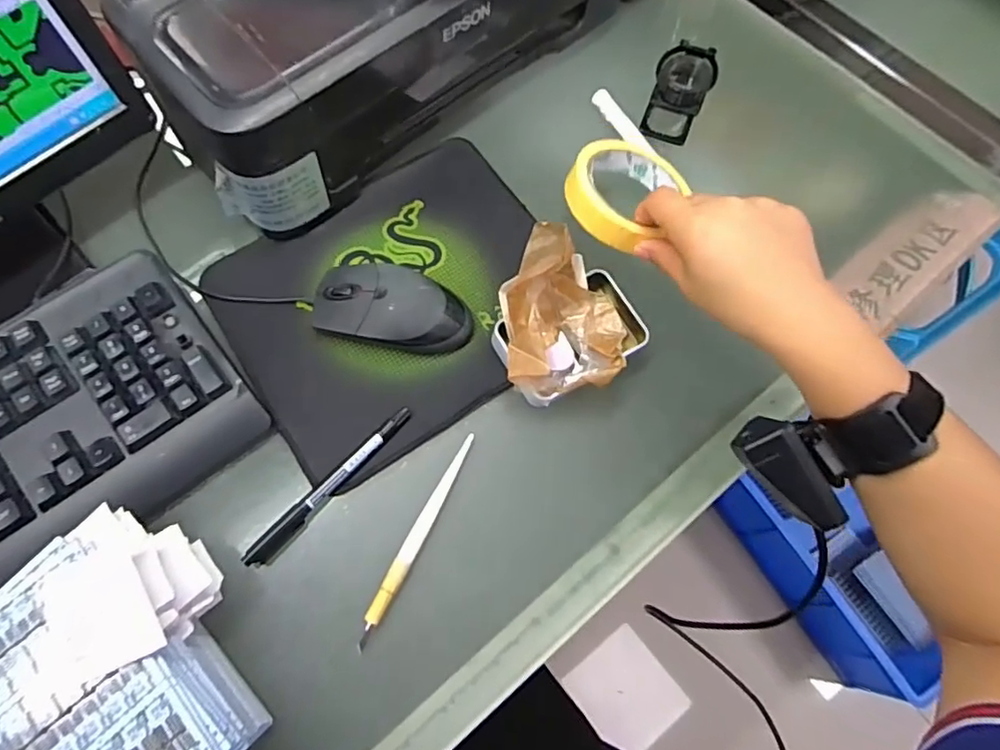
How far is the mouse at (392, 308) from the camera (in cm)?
41.9
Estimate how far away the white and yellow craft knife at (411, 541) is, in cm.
37.5
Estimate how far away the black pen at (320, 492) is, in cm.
38.4
